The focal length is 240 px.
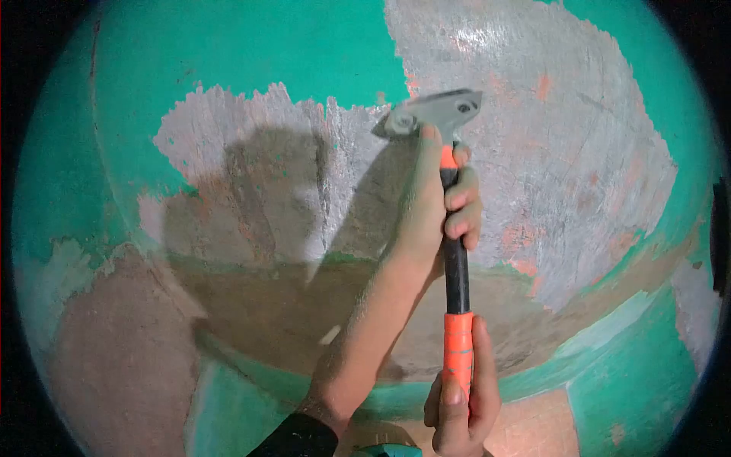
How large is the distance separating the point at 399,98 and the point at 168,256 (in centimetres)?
50.4

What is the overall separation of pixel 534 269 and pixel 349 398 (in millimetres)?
373

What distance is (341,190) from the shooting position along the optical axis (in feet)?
0.91

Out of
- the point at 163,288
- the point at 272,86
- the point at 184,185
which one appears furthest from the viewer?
the point at 163,288

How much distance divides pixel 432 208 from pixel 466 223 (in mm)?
28

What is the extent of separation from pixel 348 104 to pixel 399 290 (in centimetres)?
19.0

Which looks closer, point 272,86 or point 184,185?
point 272,86

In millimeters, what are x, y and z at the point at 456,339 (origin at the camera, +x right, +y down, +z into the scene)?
(67, 80, 163)

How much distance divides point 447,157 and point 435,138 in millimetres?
19

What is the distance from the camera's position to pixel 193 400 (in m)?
0.44

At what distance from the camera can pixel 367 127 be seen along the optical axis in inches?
9.02

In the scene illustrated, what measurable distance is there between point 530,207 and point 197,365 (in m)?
0.91

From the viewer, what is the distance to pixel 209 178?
260 millimetres

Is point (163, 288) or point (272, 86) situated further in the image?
point (163, 288)

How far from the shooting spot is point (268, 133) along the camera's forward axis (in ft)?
0.75

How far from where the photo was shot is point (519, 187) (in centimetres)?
26.1

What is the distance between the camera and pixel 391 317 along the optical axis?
0.710ft

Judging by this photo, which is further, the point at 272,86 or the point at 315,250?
the point at 315,250

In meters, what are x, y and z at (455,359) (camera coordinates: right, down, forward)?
(0.068, 0.098, 0.160)

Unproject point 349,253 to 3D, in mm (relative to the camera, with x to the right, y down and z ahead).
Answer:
(-32, 23, 339)

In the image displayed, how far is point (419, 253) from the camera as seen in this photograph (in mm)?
182

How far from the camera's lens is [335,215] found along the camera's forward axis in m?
0.30

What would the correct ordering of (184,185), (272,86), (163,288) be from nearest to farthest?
(272,86) → (184,185) → (163,288)
